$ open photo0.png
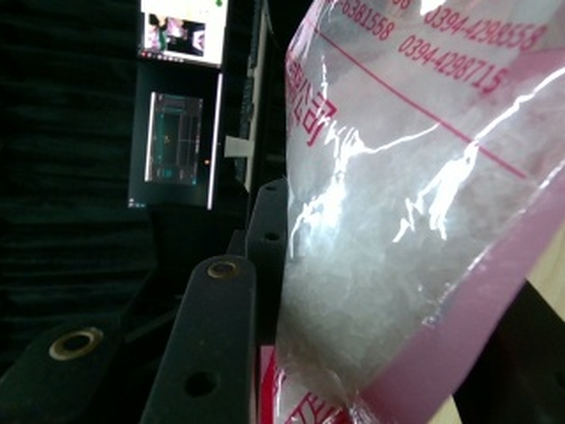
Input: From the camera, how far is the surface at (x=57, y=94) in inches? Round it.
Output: 78 inches
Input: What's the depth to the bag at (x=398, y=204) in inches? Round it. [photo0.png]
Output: 3 inches
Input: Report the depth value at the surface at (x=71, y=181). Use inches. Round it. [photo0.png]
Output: 80 inches
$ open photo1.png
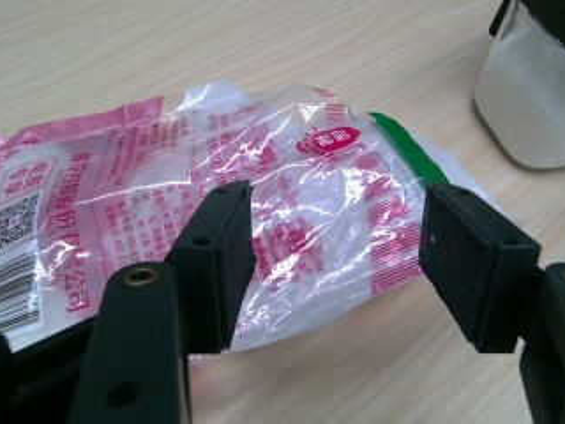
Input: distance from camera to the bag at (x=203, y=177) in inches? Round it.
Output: 6 inches
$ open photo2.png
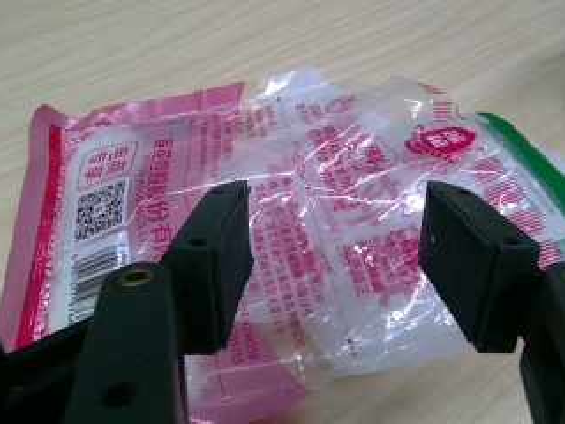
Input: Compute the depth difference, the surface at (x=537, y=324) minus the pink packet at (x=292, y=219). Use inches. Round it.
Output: -3 inches
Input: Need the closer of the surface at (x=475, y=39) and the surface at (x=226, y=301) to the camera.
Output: the surface at (x=226, y=301)
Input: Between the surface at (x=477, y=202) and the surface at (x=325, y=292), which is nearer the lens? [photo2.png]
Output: the surface at (x=477, y=202)
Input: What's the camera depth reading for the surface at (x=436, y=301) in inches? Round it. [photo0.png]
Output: 2 inches
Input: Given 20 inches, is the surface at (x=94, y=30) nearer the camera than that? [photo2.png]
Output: yes
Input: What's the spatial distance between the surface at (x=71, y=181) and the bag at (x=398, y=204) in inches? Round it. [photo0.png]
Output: 89 inches
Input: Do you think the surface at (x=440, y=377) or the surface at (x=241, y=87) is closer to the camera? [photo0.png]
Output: the surface at (x=440, y=377)
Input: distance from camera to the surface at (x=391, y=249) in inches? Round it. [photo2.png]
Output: 5 inches
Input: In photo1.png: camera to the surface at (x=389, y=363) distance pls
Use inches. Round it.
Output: 6 inches
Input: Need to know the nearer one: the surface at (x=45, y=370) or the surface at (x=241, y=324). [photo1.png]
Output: the surface at (x=45, y=370)
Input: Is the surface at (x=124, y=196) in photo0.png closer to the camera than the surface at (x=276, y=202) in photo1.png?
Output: no
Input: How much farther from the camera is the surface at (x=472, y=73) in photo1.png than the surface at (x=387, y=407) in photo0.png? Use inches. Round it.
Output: 7 inches
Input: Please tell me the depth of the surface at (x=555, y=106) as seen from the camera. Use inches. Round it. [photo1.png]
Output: 7 inches
